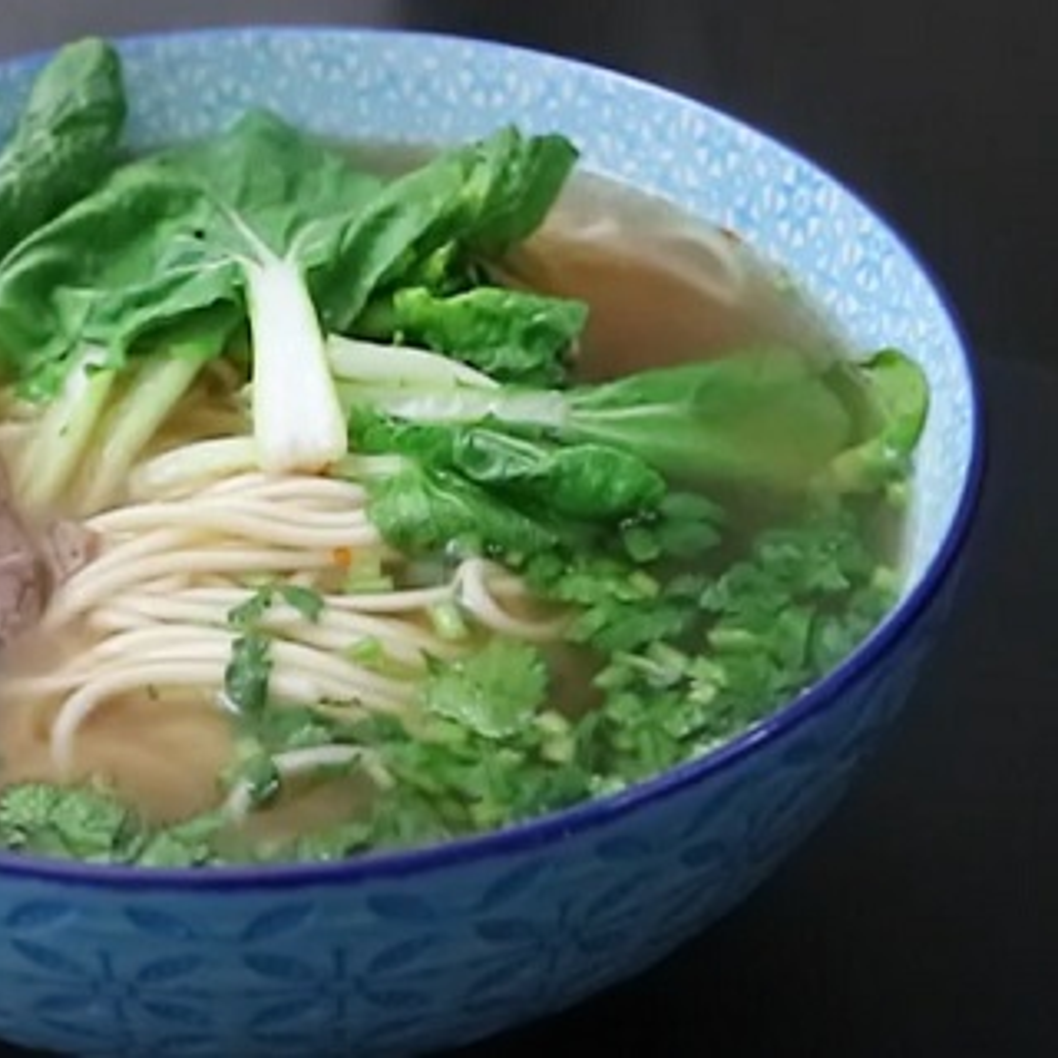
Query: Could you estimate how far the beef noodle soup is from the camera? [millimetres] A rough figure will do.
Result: 572
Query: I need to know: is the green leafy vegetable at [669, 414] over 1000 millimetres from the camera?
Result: no
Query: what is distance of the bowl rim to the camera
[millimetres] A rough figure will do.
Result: 464
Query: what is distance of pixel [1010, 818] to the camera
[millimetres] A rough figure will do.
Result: 567
